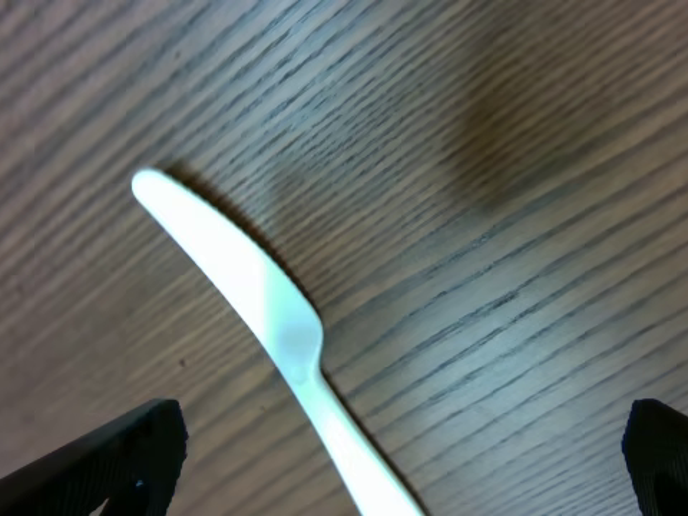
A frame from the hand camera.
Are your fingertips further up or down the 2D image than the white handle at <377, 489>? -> Up
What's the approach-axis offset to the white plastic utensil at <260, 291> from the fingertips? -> Roughly 6.0 cm
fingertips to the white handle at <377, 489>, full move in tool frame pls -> Left 0.8 cm; down 8.5 cm; forward 5.3 cm
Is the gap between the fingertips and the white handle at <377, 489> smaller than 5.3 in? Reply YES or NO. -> YES
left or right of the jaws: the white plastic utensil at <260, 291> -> Left
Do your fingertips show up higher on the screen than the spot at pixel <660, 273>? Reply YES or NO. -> NO
